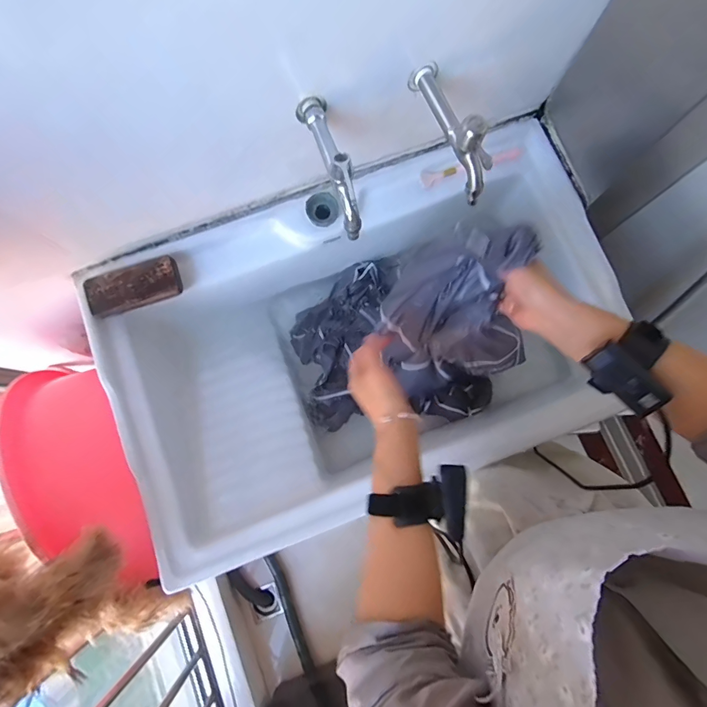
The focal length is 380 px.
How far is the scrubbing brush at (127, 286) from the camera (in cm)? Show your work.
Opposite edges: (86, 301), (179, 272)
Physical size parallel to the image plane ≈ 15.0 cm
Size in pixels = √((179 - 86)² + (301 - 272)²) = 97 px
Distance from the camera = focal length · physical size / size in pixels = 380 · 15.0 / 97 = 58.8 cm
